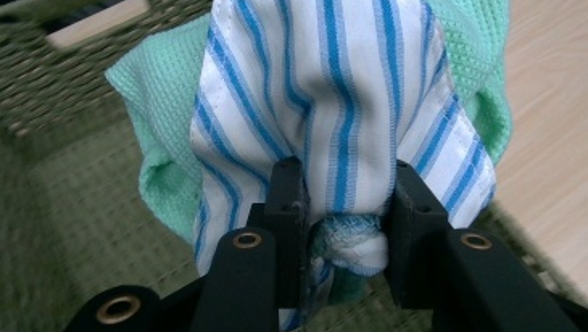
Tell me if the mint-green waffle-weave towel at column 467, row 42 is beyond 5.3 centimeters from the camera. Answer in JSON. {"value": true}
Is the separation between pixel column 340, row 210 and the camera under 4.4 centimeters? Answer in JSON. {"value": false}
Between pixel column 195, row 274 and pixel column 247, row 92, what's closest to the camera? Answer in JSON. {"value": "pixel column 247, row 92"}
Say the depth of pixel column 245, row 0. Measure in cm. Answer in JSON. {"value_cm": 9.4}
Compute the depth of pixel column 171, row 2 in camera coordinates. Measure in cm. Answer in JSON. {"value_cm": 30.7}
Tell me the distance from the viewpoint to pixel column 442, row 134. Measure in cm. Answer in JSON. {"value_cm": 10.1}
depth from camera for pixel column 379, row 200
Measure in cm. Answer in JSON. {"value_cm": 8.6}
